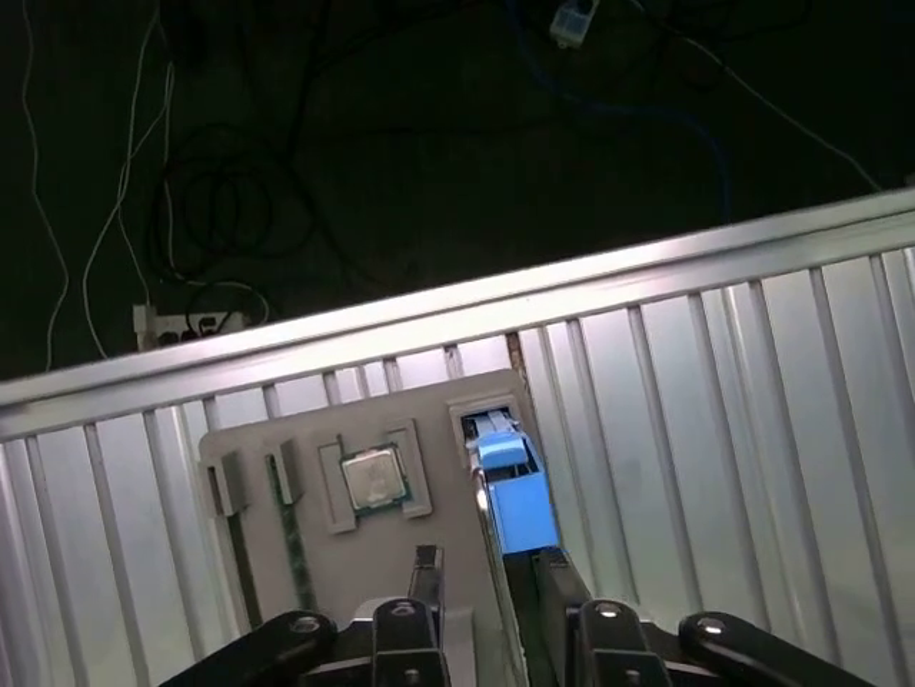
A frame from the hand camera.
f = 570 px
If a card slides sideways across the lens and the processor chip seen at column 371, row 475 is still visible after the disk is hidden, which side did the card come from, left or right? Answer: right
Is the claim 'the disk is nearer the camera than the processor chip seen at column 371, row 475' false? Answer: no
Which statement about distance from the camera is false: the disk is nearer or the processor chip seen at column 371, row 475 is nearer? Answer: the processor chip is nearer
